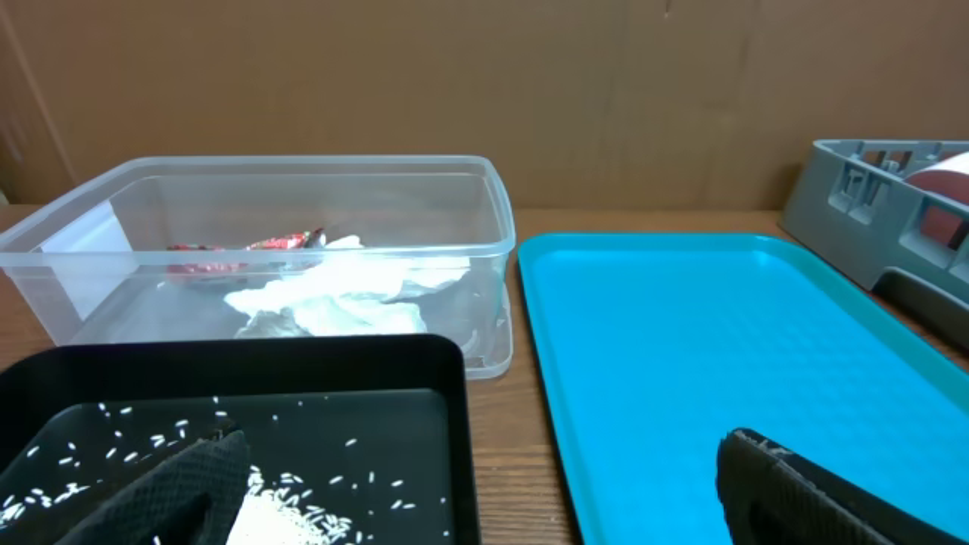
Input: How far apart are the fingertips and the black tray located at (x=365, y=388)?
Output: Around 25.3 centimetres.
